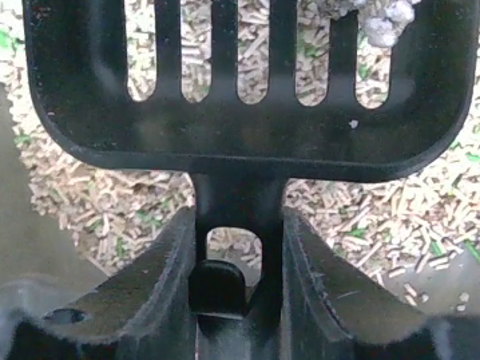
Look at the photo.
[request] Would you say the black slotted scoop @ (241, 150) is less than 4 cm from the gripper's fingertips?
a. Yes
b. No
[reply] a
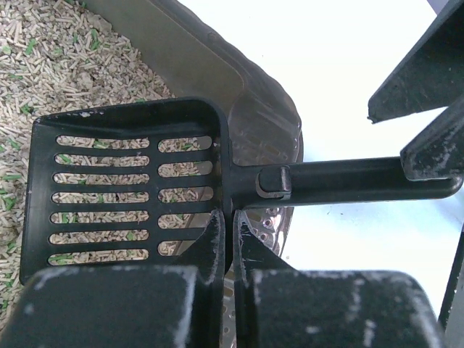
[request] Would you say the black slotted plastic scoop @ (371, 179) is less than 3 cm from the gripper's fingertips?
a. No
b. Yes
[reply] a
